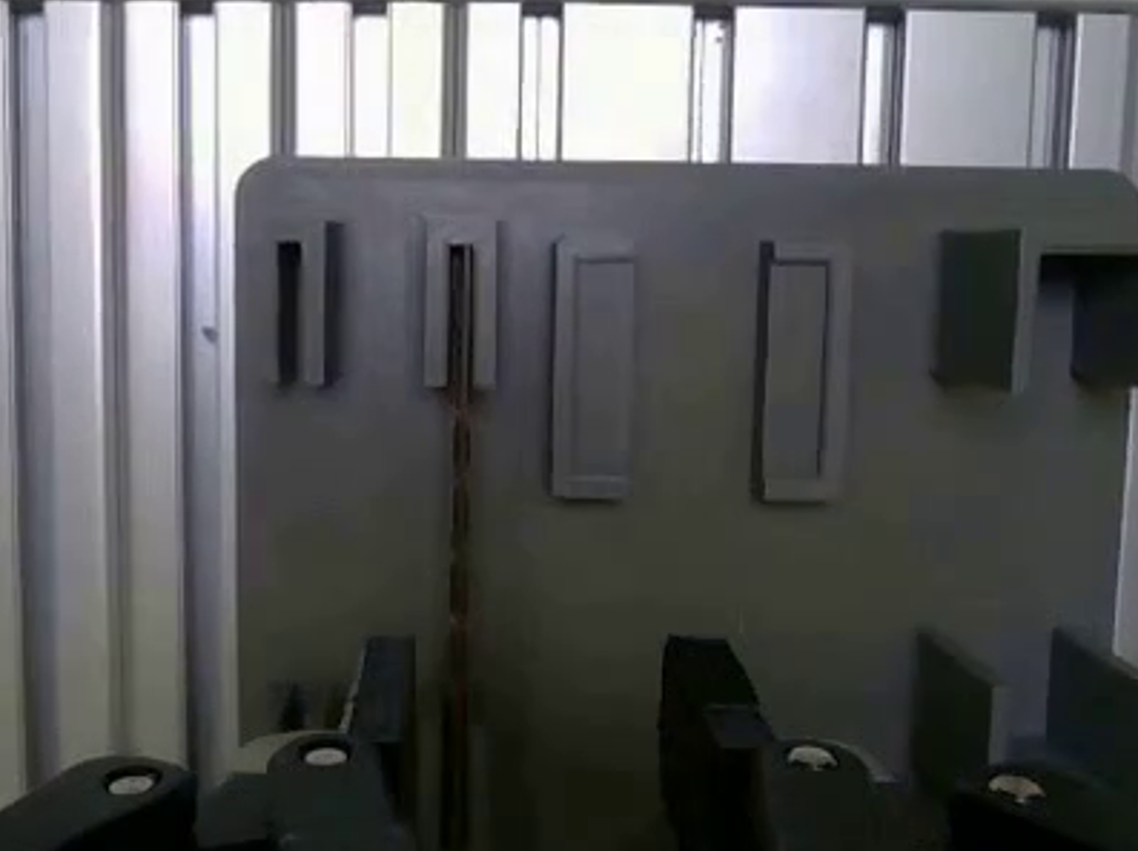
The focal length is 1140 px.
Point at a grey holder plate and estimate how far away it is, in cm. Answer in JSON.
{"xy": [804, 408], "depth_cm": 25.2}
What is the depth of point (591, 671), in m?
0.27
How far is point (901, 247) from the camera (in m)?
0.26
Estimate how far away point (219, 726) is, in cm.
27.6
